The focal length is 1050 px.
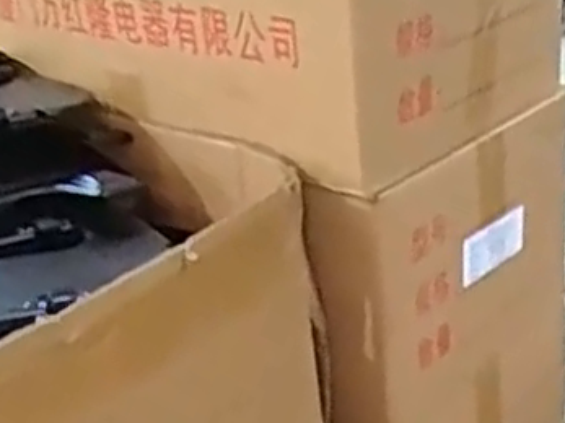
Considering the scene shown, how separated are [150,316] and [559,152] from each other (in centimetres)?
53.3

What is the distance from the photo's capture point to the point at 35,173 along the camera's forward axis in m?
0.994

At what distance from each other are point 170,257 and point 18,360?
0.452 feet

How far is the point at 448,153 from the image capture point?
953 millimetres

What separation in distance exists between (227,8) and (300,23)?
0.076 metres

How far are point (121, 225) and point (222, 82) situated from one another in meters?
0.155

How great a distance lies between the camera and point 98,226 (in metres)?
0.936

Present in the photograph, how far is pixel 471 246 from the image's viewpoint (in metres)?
1.009

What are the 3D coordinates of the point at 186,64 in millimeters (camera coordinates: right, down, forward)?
(-86, -134, 968)

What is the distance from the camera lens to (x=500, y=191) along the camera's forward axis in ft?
3.380

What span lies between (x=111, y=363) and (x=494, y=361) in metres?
0.509

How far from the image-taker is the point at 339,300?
0.953 metres

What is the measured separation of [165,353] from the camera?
0.786 meters

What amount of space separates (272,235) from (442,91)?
206 millimetres

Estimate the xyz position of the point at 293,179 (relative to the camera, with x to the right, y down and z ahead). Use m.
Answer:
(0.010, -0.026, 0.874)

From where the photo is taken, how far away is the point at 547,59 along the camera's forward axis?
3.479 feet

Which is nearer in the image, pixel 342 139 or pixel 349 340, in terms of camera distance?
pixel 342 139

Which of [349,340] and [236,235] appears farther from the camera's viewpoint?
[349,340]

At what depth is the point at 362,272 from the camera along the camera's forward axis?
93.1cm

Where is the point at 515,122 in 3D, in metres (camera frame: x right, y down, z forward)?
(0.230, -0.088, 1.029)
